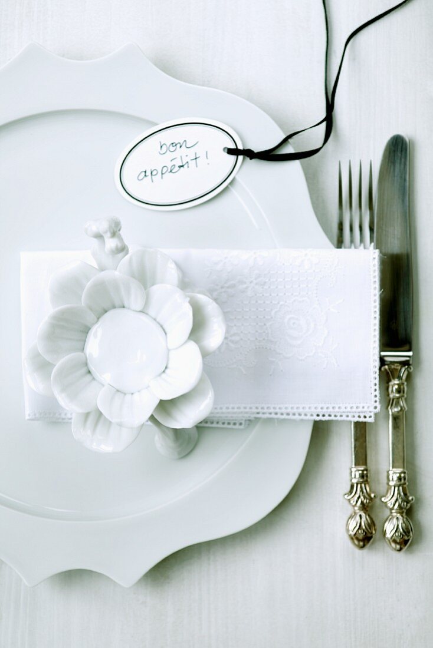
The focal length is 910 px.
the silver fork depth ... 54.0 cm.
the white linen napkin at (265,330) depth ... 51.5 cm.
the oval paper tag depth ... 53.1 cm.
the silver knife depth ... 52.8 cm.
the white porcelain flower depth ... 46.8 cm.
